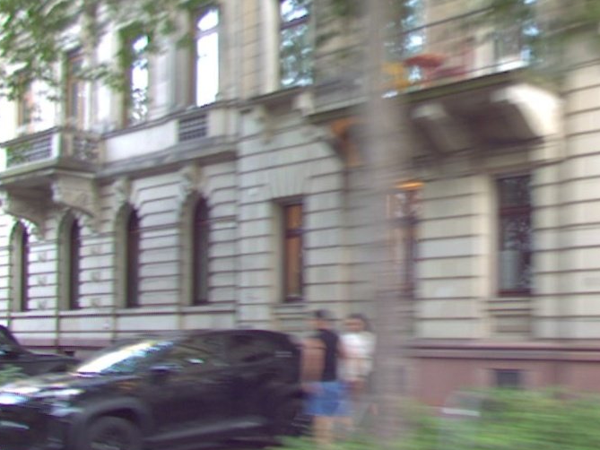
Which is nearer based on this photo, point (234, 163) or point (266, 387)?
point (266, 387)

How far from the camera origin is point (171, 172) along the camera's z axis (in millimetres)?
19616

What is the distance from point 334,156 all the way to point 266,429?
529cm

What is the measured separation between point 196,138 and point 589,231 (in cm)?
951

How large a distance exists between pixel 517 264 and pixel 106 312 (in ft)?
36.5

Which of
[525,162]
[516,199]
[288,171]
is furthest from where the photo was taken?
[288,171]

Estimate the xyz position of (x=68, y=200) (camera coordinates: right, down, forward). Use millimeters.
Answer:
(-4993, -474, 21249)

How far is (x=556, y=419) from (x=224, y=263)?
1116 centimetres

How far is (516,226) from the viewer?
1475 centimetres

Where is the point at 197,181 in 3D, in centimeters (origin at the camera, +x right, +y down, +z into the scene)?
(-198, -81, 1889)

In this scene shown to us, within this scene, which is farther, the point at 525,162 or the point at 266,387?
the point at 525,162

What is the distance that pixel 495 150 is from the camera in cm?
1322

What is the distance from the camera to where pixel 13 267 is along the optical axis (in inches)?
989

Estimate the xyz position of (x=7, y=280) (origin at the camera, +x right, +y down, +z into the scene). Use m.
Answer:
(-7.46, 1.47, 25.05)

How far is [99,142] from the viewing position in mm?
21892

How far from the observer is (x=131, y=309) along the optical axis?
21.3 metres

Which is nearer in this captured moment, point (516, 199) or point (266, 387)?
point (266, 387)

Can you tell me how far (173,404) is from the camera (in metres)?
10.3

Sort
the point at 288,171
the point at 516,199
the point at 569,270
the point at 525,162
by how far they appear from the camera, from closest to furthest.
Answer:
the point at 569,270 < the point at 525,162 < the point at 516,199 < the point at 288,171

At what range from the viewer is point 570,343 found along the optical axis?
39.0ft

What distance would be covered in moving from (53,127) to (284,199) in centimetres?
904

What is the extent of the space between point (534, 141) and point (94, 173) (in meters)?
12.0

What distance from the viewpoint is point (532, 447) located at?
271 inches
